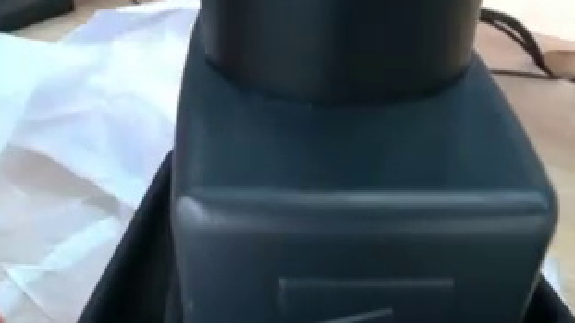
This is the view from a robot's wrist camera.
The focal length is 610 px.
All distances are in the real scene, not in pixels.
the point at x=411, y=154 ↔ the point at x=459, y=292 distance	1.5 centimetres
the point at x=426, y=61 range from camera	6.8 centimetres
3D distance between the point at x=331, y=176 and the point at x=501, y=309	2.3 centimetres
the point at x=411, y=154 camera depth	6.3 centimetres
